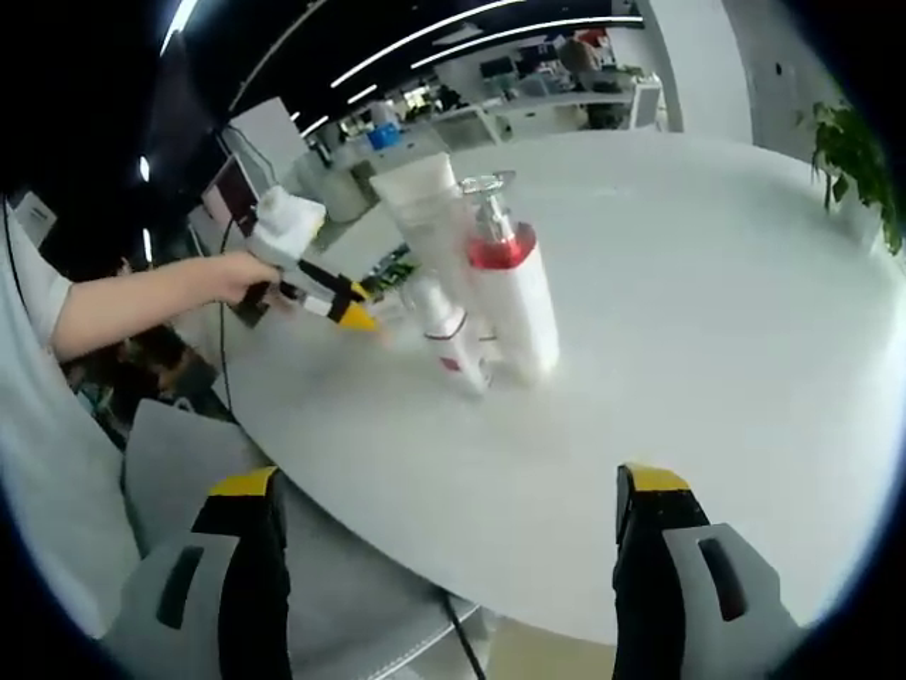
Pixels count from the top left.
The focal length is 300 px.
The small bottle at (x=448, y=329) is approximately 0.032 m in width.
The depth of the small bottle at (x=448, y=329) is 0.200 m.
